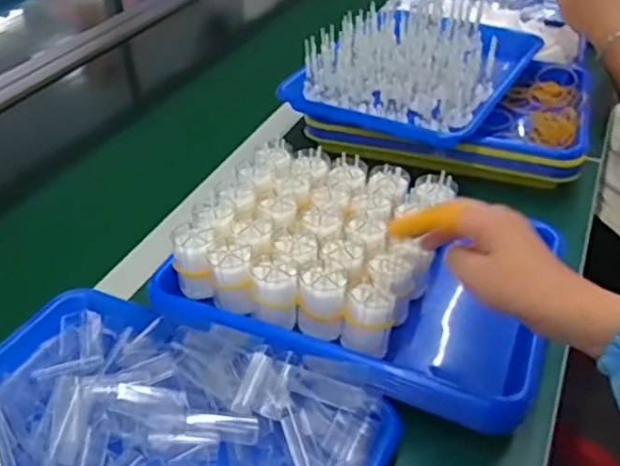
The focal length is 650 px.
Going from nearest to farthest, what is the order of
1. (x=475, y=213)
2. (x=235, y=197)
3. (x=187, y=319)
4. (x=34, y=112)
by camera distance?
(x=475, y=213) < (x=187, y=319) < (x=235, y=197) < (x=34, y=112)

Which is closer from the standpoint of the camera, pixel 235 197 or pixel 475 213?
pixel 475 213

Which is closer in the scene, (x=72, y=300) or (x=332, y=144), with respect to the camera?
(x=72, y=300)

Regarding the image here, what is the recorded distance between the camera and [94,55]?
2.041m

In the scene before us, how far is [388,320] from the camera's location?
509 millimetres

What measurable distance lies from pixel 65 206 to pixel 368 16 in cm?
106.6

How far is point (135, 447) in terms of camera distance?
463mm

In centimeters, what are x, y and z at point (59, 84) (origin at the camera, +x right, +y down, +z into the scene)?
(-80.6, -47.0, 205.1)

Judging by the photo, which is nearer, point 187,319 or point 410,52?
point 187,319

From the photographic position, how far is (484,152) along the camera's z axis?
76.3 cm

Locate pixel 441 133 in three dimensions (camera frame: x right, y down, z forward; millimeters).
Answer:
(146, -111, 754)

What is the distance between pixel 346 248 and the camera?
0.558 m

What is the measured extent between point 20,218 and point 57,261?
14.3cm

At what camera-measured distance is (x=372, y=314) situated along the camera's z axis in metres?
0.503

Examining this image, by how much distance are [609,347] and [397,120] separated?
435 millimetres

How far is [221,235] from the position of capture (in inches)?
22.32

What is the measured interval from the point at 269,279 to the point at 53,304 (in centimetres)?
21.1

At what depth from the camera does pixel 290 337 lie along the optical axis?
516 millimetres

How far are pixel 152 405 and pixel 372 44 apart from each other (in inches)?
22.80

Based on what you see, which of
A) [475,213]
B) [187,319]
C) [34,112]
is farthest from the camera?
[34,112]

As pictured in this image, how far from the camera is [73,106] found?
81.05 inches

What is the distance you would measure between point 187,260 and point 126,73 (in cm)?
169.4

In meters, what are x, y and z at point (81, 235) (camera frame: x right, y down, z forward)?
(-0.610, 0.010, 1.677)
